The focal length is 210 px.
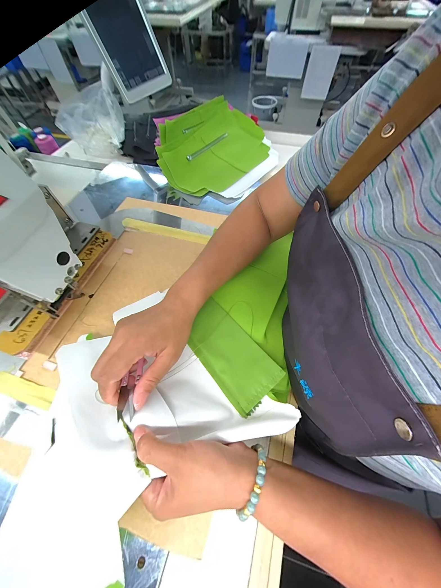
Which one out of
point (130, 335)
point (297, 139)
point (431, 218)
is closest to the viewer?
point (431, 218)

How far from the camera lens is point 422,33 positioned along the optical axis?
0.528ft

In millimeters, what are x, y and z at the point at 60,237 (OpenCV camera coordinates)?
(-192, -67, 250)

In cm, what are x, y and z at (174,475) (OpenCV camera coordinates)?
(-3.8, 15.1, 17.4)

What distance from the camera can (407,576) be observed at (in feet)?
0.53

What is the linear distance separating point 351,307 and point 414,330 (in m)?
0.04

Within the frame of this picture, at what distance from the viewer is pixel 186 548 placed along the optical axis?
212mm

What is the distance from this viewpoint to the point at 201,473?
0.17 meters

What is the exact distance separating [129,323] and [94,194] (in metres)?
0.43

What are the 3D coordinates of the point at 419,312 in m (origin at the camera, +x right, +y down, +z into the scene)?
(0.134, 0.013, 0.141)

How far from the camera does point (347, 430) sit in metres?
0.17

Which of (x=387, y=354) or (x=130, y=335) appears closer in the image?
(x=387, y=354)

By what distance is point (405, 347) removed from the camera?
0.465 feet

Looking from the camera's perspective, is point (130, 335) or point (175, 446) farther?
point (130, 335)

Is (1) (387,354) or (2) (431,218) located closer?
(2) (431,218)

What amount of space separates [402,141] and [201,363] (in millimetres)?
309

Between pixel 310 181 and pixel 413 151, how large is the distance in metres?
0.12

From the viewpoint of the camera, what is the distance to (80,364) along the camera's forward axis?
0.856 feet

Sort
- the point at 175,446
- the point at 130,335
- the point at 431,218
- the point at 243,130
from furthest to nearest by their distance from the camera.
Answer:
the point at 243,130, the point at 130,335, the point at 175,446, the point at 431,218

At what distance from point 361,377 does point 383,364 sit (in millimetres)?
22

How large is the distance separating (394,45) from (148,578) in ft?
8.13

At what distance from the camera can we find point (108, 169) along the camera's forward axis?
65.0cm

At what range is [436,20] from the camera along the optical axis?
6.13 inches
